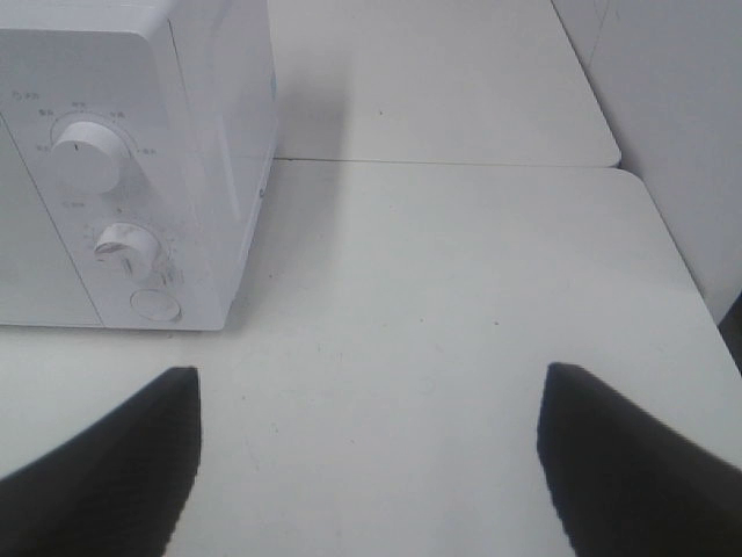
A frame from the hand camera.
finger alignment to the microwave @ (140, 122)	4.8 inches to the left, 1.1 inches up
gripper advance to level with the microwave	8.8 inches
